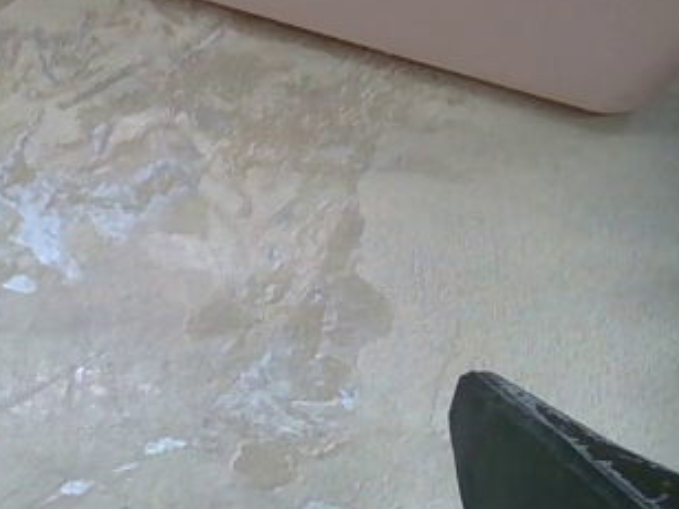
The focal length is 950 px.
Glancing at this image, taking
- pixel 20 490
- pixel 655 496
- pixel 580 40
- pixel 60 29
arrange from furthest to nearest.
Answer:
pixel 60 29
pixel 580 40
pixel 20 490
pixel 655 496

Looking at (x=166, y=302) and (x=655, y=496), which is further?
(x=166, y=302)

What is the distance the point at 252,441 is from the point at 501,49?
11.3 centimetres

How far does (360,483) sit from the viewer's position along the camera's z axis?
0.22 m

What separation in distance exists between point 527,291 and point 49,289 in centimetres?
11.8

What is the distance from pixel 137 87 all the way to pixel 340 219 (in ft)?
0.22

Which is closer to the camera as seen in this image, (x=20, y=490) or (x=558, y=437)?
(x=558, y=437)

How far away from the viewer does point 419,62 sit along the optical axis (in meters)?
0.27

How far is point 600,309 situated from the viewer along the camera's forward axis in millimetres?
240

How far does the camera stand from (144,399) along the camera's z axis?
0.22 metres

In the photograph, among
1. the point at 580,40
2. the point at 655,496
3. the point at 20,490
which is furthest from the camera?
the point at 580,40

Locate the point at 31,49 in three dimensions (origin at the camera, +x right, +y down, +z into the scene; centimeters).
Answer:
(-8.7, -5.8, 25.8)

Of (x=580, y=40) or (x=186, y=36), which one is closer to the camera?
(x=580, y=40)

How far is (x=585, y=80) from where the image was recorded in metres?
0.24

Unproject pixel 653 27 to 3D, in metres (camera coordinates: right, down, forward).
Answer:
(0.068, -0.050, 0.217)

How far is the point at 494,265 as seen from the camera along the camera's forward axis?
24.2 centimetres

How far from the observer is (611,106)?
0.25m

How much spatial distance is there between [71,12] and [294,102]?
0.07 m

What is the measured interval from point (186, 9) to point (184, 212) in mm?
65

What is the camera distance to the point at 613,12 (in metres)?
0.22

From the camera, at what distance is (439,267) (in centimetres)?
24.0

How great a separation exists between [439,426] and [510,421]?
0.329ft

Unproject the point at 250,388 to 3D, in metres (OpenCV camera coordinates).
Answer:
(-0.022, 0.032, 0.223)
